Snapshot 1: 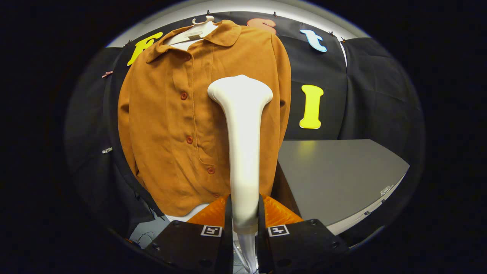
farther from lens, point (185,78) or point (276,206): point (185,78)
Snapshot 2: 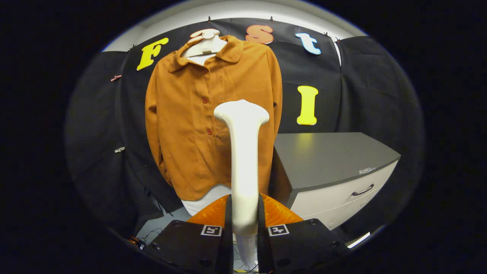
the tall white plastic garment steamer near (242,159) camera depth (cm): 13.1
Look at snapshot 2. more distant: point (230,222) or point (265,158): point (265,158)
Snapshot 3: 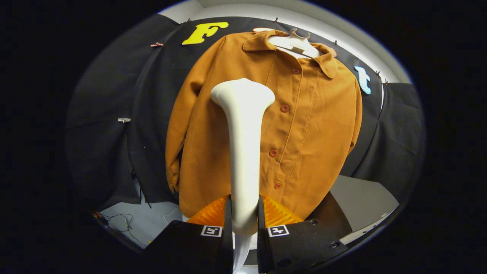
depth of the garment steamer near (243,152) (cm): 12.4
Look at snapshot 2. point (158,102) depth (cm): 29.2
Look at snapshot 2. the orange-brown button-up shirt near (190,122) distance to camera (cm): 31.7
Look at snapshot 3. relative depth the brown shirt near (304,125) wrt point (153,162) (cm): -54.0
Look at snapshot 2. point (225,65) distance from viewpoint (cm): 27.3
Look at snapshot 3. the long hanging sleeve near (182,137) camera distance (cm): 24.1
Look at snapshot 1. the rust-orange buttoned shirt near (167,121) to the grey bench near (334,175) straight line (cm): 34.6
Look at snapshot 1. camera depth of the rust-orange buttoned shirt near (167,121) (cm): 20.9
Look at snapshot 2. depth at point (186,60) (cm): 25.0
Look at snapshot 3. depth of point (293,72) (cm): 19.4
